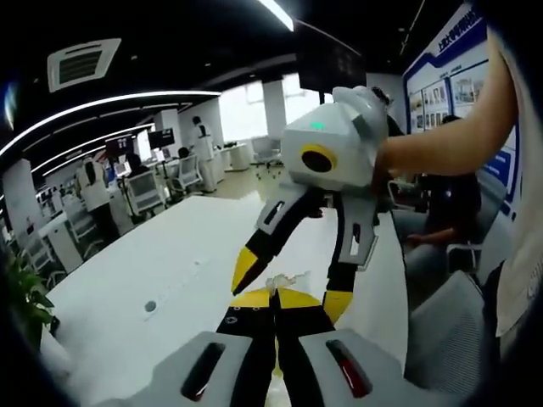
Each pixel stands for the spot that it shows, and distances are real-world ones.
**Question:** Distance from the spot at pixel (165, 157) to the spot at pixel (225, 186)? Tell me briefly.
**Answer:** Looks like 59.1 in.

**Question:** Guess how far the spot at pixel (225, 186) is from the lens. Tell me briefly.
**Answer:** Close to 153.8 in.

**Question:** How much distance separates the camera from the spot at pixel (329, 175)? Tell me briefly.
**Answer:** Its depth is about 5.2 in.

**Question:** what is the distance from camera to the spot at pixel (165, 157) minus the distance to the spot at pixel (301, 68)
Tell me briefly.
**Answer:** 103.3 in farther.

